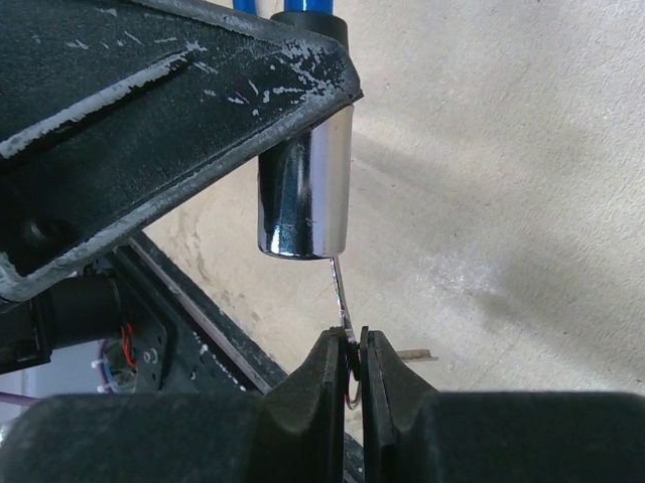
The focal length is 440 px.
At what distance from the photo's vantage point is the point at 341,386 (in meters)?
0.112

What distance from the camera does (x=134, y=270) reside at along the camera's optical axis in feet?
1.376

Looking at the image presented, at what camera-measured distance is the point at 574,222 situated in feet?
0.503

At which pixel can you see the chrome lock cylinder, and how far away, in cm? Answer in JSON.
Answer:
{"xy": [306, 196], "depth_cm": 10.8}

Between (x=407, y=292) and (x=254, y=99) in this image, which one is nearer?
(x=254, y=99)

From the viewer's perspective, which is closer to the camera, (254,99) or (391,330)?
(254,99)

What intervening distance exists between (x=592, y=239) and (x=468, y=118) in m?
0.070

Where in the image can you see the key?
[340,292]

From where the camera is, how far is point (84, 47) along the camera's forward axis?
8.9 centimetres

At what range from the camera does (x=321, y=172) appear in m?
0.107

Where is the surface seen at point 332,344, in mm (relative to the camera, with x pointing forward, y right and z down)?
(126, 3, 30)

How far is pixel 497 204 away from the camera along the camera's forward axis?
174 millimetres

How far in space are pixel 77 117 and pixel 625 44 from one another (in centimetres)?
16.2

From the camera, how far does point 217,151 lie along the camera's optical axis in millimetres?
97

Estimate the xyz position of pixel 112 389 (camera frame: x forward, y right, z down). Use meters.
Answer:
(0.473, -0.219, 0.156)

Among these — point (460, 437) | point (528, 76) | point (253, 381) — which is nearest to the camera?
point (460, 437)

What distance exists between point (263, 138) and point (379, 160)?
127 millimetres

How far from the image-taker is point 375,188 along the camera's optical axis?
0.218 meters

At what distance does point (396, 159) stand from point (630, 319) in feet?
0.385
